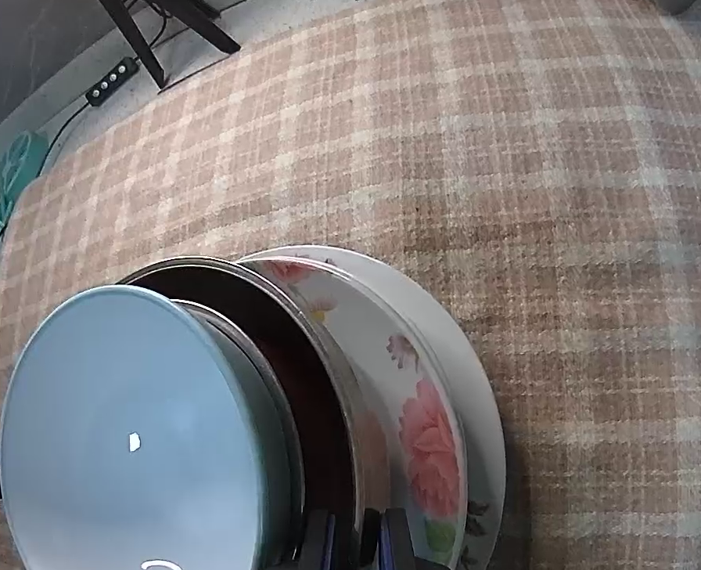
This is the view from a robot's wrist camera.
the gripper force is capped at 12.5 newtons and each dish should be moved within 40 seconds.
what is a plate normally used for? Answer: it's normally used for serving or holding food.
pixel column 127, row 106 further than 30 centimetres from cam
(Y/N) Answer: Y
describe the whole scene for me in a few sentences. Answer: several round dishes are stacked together on a brown and cream plaid cloth, including a shiny light blue one, a dark one with a metallic rim and white ones with a floral pattern. in the background at the top left there are black legs, a black strip with a cord, and something teal on the floor.
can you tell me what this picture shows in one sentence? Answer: it shows a stack of round dishes, with a light blue one at the front, resting on a plaid cloth.
Which is closer to the camera if you compare pixel column 110, row 177 and the flowered plate at column 431, row 449? Answer: the flowered plate at column 431, row 449
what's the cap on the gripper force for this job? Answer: the gripper force is capped at 12.5 newtons.
